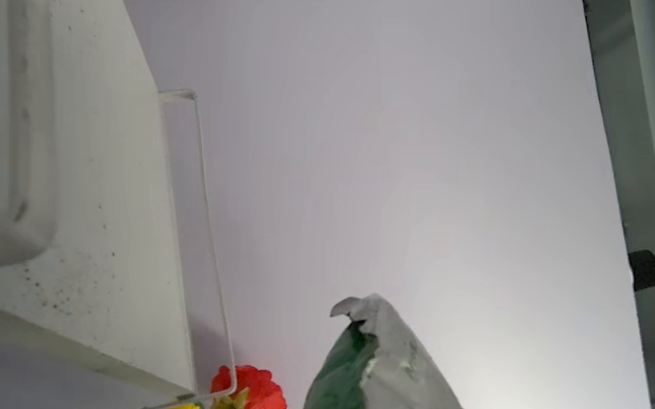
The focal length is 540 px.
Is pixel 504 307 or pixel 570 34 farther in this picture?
pixel 570 34

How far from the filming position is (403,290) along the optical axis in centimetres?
71.3

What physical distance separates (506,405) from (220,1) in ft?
2.06

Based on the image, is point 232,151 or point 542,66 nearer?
point 232,151

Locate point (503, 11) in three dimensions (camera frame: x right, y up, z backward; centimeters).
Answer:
(25.3, 25.5, -76.5)

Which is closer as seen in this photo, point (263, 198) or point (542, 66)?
point (263, 198)

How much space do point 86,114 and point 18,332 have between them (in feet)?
0.29

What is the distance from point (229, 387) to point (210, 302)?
10.5 cm

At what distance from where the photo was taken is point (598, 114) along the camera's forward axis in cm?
77.1

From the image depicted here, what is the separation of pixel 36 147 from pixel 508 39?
77.1 centimetres

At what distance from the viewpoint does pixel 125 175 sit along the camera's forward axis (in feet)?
0.81

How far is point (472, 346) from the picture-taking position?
712mm

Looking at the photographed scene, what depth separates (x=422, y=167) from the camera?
0.73 metres

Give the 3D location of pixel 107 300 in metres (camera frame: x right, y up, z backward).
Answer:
(-0.074, -0.032, -0.194)

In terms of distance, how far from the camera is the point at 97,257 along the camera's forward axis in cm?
18.9

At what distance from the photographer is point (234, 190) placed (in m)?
0.71

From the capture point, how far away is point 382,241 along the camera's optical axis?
71.8cm

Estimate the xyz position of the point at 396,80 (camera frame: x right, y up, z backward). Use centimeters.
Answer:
(9.8, 15.6, -74.2)

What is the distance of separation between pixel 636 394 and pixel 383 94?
542 millimetres

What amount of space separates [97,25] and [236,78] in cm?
48.7

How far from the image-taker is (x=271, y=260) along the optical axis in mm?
700
